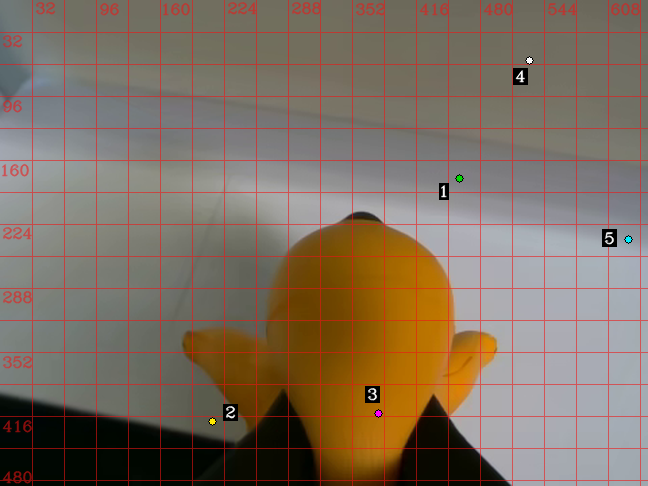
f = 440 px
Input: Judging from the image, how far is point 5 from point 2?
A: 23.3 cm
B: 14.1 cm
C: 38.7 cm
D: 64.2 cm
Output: A
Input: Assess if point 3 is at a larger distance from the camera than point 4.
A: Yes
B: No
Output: B
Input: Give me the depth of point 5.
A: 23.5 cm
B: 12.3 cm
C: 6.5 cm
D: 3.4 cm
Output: A
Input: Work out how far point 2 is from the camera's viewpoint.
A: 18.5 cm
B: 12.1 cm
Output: A
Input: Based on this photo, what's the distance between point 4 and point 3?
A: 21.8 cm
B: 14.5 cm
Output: A
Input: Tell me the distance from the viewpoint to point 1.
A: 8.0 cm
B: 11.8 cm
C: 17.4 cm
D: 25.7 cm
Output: D
